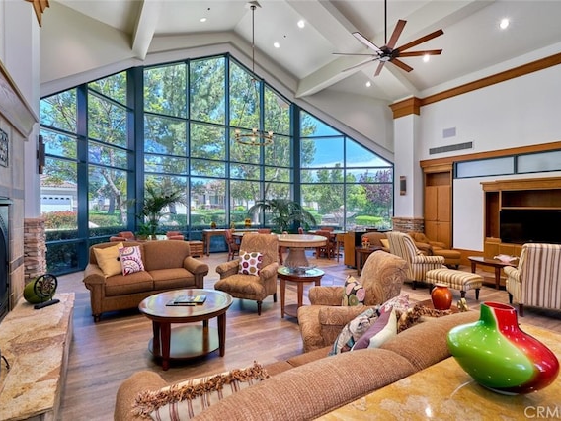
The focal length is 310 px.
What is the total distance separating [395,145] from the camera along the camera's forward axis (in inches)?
357

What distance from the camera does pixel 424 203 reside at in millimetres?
8634

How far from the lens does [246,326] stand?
11.8 ft

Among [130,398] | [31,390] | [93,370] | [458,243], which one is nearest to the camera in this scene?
[130,398]

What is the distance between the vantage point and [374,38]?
7.11 metres

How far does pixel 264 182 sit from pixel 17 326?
315 inches

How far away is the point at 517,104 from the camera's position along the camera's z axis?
6.64 meters

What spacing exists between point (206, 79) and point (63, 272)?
20.5ft

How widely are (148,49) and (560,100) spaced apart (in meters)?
8.93

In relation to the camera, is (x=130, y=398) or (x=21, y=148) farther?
(x=21, y=148)

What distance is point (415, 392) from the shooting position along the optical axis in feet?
3.00

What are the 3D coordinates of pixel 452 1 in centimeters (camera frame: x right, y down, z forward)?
(313, -380, 567)

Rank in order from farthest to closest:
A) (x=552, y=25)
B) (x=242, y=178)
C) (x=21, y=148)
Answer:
1. (x=242, y=178)
2. (x=552, y=25)
3. (x=21, y=148)

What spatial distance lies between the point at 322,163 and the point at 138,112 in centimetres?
574

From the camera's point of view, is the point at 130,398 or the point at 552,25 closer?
the point at 130,398

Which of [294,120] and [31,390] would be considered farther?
[294,120]

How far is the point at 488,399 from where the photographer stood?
87 cm

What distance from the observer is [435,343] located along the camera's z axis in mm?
1256

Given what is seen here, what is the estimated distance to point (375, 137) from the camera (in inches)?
387

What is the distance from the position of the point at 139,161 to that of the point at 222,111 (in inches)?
120

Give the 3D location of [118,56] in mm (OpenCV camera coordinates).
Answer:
(-3521, -3324, 6576)

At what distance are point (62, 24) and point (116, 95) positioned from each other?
1724 mm

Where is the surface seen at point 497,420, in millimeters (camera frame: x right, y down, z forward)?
(545, 529, 788)
